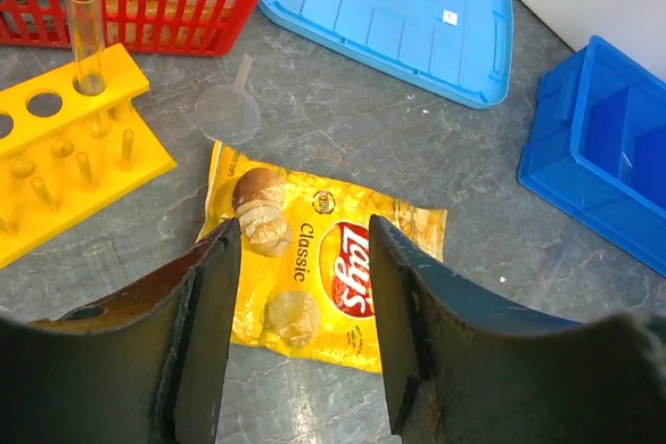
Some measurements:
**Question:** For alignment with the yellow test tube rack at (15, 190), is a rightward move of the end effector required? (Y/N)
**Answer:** N

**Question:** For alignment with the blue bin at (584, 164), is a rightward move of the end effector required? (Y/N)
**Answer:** Y

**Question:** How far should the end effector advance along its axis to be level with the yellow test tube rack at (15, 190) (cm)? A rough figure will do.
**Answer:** 13 centimetres from the fingertips.

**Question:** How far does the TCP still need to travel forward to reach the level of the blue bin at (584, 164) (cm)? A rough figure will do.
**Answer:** 22 centimetres forward.

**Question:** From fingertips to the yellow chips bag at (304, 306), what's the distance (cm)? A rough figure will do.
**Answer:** About 24 centimetres straight-line.

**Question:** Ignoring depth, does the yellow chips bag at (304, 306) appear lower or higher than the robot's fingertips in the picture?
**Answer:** The yellow chips bag at (304, 306) is lower in the picture.

